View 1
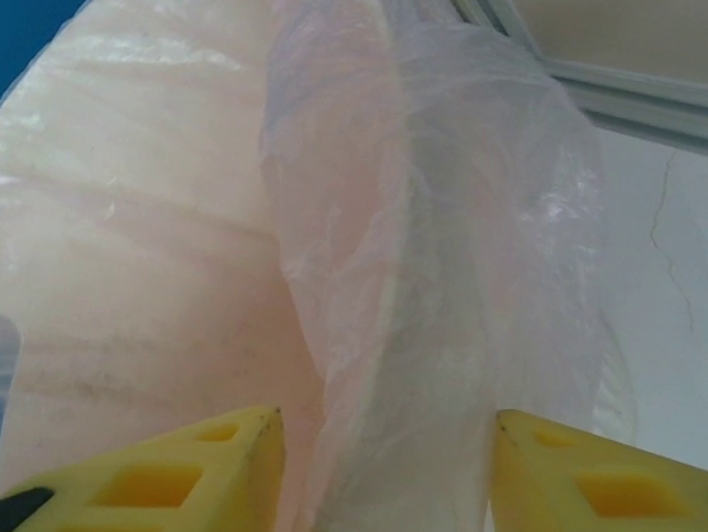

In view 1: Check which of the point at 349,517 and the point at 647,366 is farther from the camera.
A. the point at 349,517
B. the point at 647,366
B.
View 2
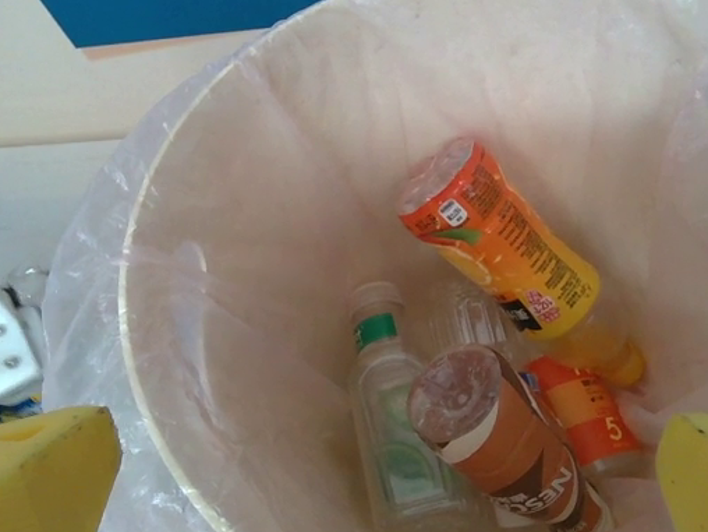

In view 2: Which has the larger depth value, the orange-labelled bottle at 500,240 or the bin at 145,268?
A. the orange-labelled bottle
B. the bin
A.
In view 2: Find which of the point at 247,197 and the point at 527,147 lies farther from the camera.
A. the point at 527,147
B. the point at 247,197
A.
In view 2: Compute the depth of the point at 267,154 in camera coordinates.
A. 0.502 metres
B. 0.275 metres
B.
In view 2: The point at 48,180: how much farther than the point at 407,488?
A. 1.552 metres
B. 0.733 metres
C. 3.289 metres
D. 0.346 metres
D.
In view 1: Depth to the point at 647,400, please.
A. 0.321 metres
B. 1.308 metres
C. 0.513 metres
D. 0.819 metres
A.
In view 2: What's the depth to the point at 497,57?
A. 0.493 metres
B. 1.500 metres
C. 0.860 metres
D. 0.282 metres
D.
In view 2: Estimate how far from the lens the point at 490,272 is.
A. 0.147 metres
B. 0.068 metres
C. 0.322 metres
C.
